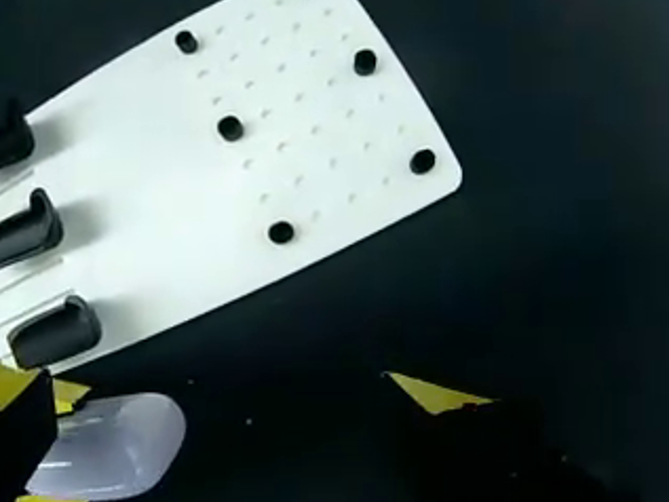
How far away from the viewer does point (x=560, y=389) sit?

Around 236 mm.

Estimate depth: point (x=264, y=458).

Depth: 229 mm.

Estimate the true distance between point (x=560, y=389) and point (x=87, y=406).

Straight line: 246 mm.

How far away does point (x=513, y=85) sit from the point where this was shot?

Its depth is about 238 mm.

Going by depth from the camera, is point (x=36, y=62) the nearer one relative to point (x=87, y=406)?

No.

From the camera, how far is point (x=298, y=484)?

230 mm.

